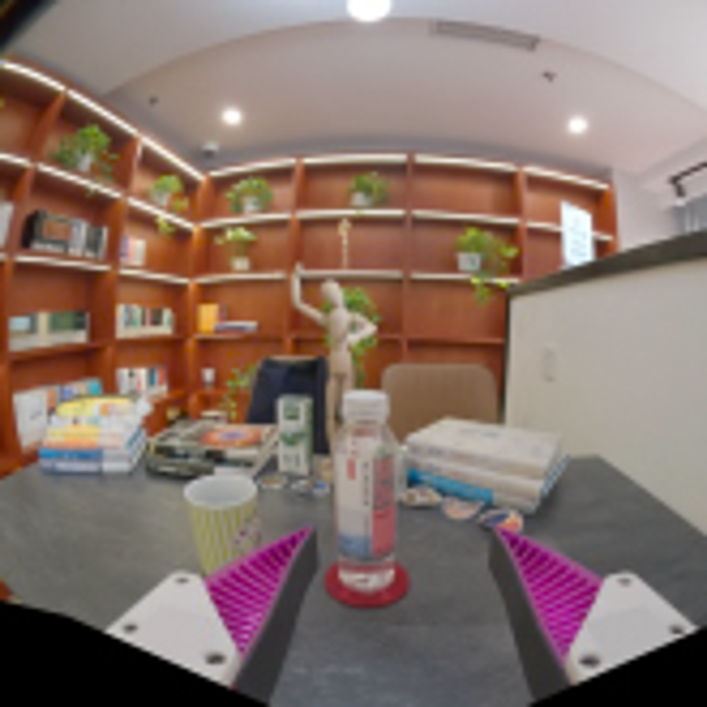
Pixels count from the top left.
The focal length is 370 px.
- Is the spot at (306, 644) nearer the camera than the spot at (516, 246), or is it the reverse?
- The spot at (306, 644).
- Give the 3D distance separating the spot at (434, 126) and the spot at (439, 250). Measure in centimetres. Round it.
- 86cm.
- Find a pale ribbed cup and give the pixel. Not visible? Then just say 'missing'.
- (224, 520)
